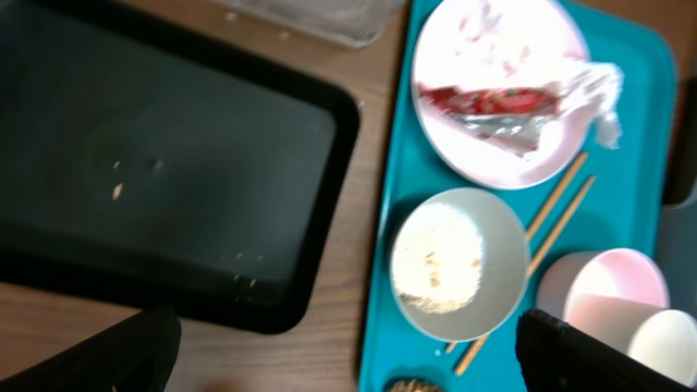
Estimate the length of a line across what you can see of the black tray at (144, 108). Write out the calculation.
Physical size ≈ 18.8 cm
Opposite edges: (132, 305), (186, 31)
Size in the image = sqrt((186 - 132)^2 + (305 - 31)^2) = 279 px
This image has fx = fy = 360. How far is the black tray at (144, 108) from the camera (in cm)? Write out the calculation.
Depth = focal length * physical size / size in the image = 360 * 18.8 / 279 = 24.3 cm
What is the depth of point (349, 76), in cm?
30.0
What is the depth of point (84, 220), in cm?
24.8
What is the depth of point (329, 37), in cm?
29.1
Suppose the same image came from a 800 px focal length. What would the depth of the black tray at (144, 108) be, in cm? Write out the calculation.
Depth = focal length * physical size / size in the image = 800 * 18.8 / 279 = 53.9 cm
